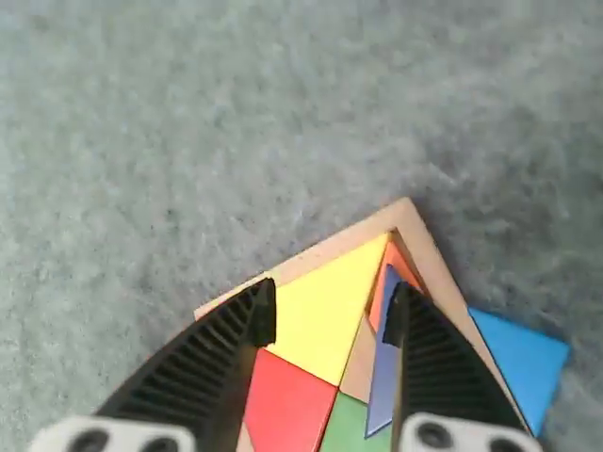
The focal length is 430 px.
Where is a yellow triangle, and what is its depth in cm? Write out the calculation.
Position in the image: (321, 305)
Endpoints: (287, 284), (363, 310)
Size in the image = sqrt((363 - 287)**2 + (310 - 284)**2) = 80 px
True size ~ 3.8 cm
Depth = focal length * true size / size in the image = 430 * 3.8 / 80 = 20.4 cm
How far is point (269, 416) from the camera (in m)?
0.20
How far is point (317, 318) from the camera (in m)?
0.19
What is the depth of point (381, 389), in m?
0.18
